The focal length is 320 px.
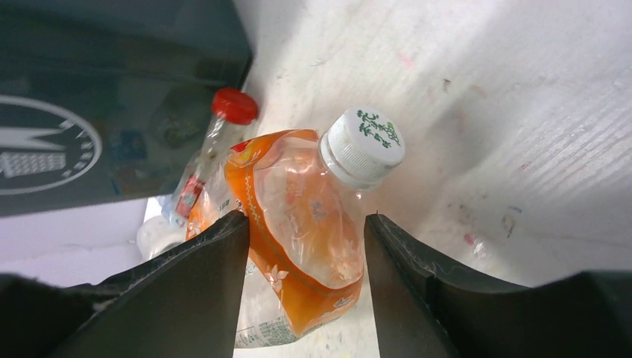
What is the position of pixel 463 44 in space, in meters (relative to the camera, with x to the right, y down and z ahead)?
(0.069, -0.062, 0.148)

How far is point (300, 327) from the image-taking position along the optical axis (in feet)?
0.468

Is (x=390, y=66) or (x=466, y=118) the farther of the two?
(x=390, y=66)

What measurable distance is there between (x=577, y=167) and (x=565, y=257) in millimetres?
34

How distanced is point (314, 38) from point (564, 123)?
0.171 meters

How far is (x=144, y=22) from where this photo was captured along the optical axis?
0.248 m

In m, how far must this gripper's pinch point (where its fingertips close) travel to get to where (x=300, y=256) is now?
0.019

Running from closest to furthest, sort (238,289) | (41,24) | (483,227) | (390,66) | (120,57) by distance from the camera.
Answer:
(238,289), (483,227), (390,66), (41,24), (120,57)

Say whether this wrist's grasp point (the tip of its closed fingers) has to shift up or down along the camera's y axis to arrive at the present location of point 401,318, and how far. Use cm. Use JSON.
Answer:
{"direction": "down", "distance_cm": 2.1}

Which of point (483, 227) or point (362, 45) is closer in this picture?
point (483, 227)

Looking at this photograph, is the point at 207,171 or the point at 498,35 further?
the point at 207,171

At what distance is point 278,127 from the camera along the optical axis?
0.285m

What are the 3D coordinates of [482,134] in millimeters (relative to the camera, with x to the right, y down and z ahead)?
(75, -20, 143)

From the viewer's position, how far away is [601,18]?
0.109 metres

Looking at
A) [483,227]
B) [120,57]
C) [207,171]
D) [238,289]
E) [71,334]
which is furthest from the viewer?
[207,171]

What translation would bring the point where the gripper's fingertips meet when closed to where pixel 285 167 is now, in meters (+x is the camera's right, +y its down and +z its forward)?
(-0.010, -0.023, 0.001)

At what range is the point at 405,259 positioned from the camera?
8.9cm

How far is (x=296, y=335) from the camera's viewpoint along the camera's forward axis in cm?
14.6

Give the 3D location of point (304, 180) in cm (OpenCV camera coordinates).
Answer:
(-0.4, 0.1, 14.7)

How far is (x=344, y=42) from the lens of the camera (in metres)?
0.211

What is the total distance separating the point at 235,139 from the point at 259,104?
4.1 centimetres

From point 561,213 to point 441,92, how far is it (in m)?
0.074

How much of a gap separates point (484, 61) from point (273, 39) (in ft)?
0.643

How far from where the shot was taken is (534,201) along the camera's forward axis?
127 mm

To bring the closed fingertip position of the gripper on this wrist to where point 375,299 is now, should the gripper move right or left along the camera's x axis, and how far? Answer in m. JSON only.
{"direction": "right", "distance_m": 0.027}

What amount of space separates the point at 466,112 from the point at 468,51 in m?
0.027

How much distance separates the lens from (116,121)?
0.295 m
